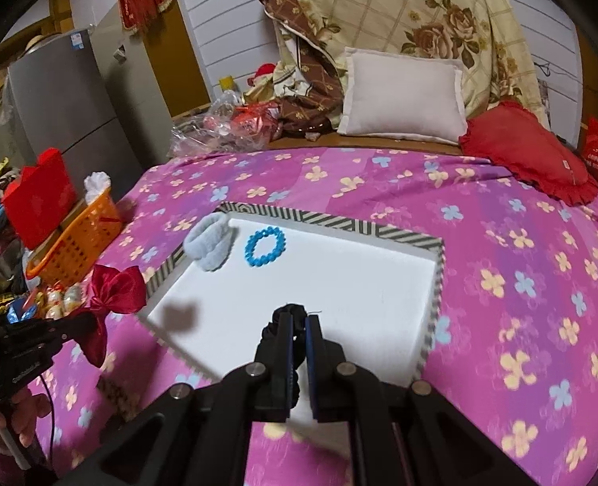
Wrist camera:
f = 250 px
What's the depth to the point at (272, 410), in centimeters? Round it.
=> approximately 6 centimeters
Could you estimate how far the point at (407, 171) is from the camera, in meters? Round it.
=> approximately 0.41 meters
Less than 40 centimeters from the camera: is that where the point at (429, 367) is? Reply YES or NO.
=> YES
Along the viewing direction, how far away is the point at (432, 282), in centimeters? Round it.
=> approximately 23 centimeters
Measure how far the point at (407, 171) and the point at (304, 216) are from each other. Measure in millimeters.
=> approximately 236 millimeters
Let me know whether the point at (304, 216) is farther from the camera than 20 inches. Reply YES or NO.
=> NO
